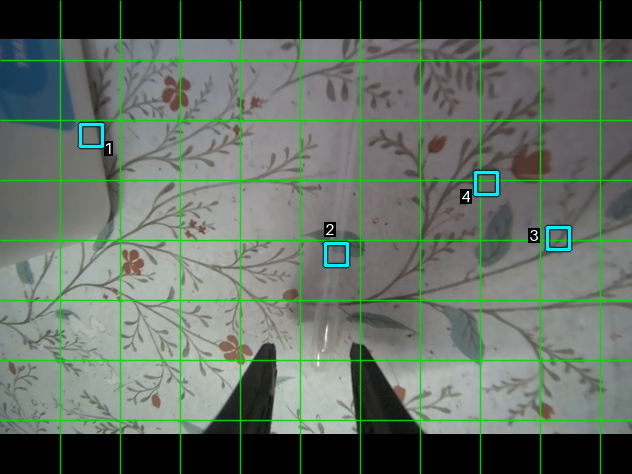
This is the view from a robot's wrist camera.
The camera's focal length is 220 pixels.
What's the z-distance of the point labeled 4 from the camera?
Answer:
Approximately 8.2cm.
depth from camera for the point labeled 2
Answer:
Approximately 9.9cm.
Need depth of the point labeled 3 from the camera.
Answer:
Approximately 8.1cm.
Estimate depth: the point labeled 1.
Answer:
Approximately 10.1cm.
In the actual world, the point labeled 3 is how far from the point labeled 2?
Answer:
Approximately 8.2cm.
